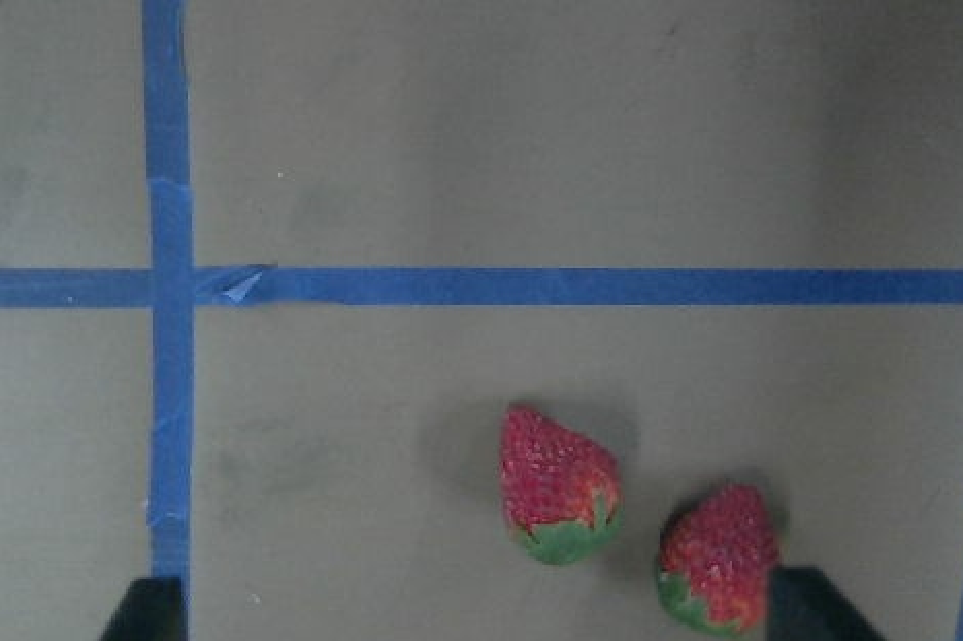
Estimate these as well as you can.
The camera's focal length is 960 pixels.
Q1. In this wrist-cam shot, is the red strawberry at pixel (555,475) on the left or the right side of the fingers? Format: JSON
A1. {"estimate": "right"}

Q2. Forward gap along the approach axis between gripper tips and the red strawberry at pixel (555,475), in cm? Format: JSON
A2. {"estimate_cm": 6.9}

